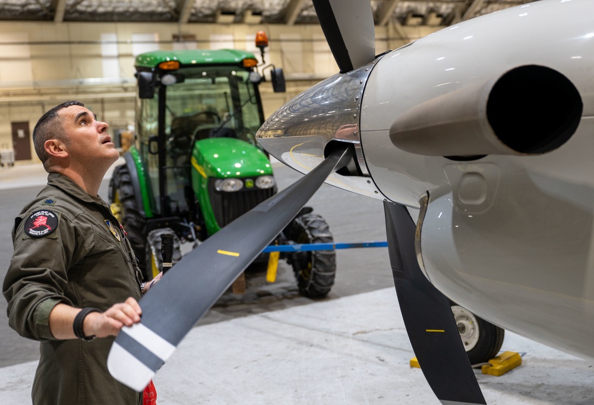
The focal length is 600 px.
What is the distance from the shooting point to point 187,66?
19.2 feet

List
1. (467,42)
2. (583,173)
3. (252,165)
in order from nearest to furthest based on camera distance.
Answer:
(583,173)
(467,42)
(252,165)

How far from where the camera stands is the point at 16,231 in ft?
6.48

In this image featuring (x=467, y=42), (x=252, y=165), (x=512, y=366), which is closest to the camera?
(x=467, y=42)

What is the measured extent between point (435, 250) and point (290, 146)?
1.00m

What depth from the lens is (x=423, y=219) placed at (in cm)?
214

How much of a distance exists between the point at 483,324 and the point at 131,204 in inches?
154

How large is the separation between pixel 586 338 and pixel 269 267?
403 centimetres

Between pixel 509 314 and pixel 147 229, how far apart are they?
4529mm

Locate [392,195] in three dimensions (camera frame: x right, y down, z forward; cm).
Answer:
(39, -3, 244)

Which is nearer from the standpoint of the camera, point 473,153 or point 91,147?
point 473,153

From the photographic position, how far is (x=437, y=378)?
279cm

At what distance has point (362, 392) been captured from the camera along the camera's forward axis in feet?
11.9

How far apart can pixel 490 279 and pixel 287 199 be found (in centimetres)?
75

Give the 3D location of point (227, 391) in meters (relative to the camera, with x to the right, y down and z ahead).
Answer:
(-0.43, 1.17, 3.69)

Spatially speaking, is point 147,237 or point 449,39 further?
point 147,237

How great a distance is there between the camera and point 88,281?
77.6 inches

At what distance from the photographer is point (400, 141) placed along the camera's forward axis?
1793 mm

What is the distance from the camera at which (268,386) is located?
3.74 metres

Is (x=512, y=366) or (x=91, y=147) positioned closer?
(x=91, y=147)

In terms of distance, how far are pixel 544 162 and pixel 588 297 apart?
1.32 ft

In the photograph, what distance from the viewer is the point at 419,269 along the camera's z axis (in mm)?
2867

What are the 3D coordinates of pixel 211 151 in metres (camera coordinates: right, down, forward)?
(-0.81, -0.48, 5.65)
